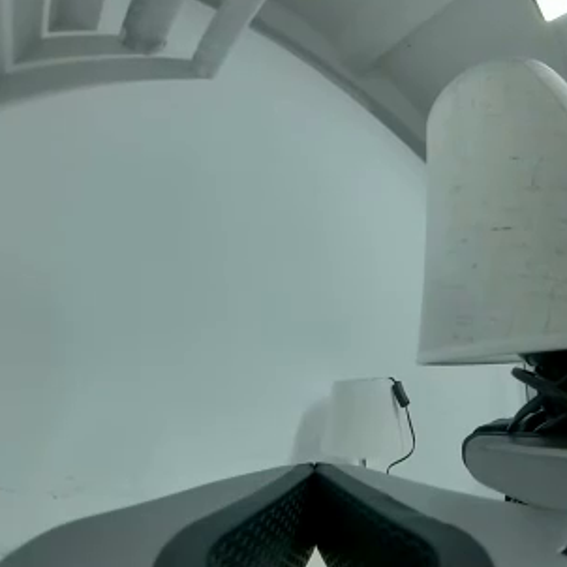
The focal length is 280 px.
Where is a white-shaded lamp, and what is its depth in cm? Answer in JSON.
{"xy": [365, 429], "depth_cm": 59.5}
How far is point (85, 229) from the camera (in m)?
0.453
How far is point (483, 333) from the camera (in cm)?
10.0
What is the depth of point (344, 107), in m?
1.161
